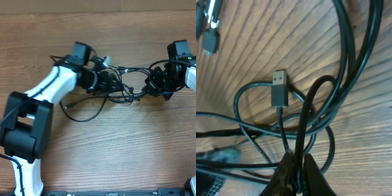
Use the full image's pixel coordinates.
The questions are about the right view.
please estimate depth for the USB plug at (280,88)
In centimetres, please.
15.1
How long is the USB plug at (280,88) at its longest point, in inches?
1.2
